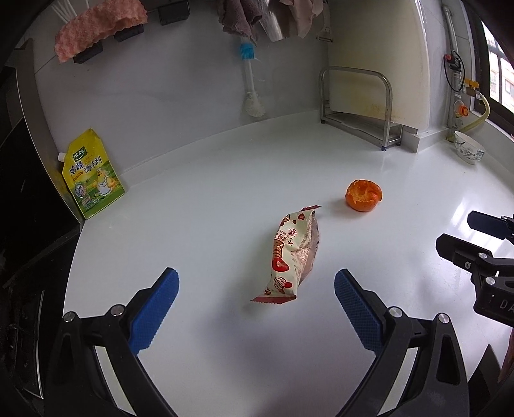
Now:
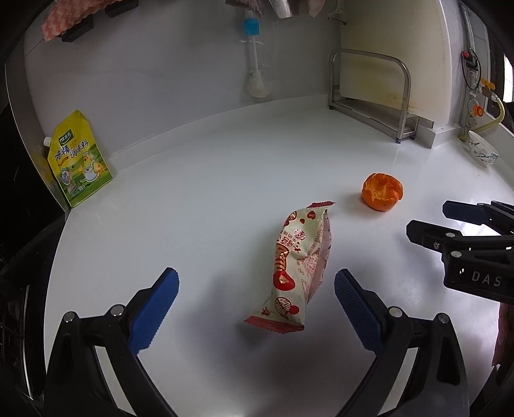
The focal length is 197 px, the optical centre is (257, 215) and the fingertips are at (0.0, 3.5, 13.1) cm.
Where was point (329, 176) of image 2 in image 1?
[318, 185]
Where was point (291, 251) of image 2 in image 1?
[286, 245]
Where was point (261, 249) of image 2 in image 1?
[260, 246]
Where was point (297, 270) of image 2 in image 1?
[291, 258]
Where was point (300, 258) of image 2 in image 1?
[294, 250]
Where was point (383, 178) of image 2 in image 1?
[363, 184]
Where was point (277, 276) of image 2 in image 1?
[274, 262]
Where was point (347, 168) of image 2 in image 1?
[333, 176]
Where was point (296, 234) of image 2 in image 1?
[289, 232]
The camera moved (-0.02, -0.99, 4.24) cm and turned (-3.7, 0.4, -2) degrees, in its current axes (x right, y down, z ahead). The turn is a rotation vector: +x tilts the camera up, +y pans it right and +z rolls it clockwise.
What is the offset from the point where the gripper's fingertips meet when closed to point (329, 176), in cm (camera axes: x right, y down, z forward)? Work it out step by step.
In image 1: (318, 185)
Lens distortion: too large to triangulate
Depth by eye ≈ 23.9 cm
Right of the camera ≈ 9.4 cm
Down from the camera ≈ -5.0 cm
Offset = (right, down, depth) - fingertips = (9.4, -5.0, 23.9) - (0.0, 3.5, 13.1) = (9.4, -8.5, 10.8) cm
Between the fingers? no
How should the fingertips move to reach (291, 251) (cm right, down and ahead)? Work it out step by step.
In image 1: (286, 245)
Lens distortion: small
Without the rotation = (286, 245) rotated by (3.7, -0.4, 2) degrees = (284, 233)
Disparity in y = 233 - 251 = -18 px
Pixels from centre = 233 - 215 = 18 px
Depth = (focal length · move down - pixels from centre · move ahead) / disparity = (197 · (-0.99) - 18 · 4.24) / (-18) = (-195.03 - 76.32) / (-18) = -271.35 / (-18) = 15.1 cm
Right of the camera ≈ 2.7 cm
Down from the camera ≈ 2.9 cm
Offset = (right, down, depth) - fingertips = (2.7, 2.9, 15.1) - (0.0, 3.5, 13.1) = (2.7, -0.6, 2.0) cm
Between the fingers? no
